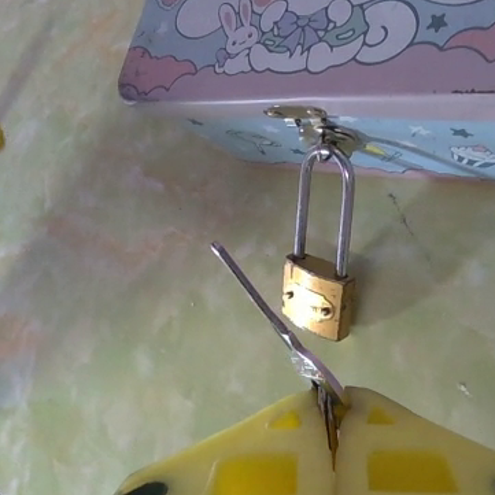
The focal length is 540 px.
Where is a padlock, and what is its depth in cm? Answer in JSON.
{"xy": [320, 285], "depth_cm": 20.1}
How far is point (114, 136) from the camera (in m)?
0.338
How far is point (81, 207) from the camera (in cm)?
33.3
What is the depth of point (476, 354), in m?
0.183
